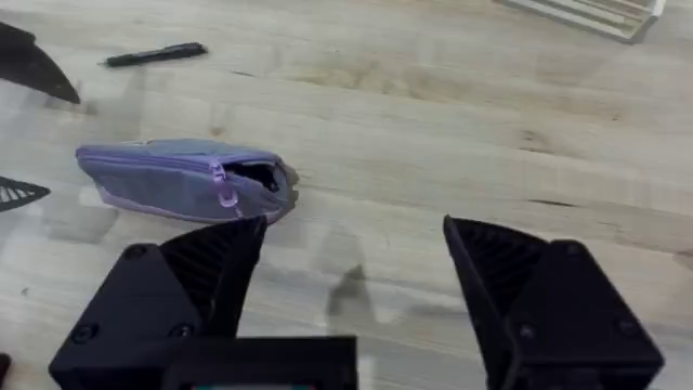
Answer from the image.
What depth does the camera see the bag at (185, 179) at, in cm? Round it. 38
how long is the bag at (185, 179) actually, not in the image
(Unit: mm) 219
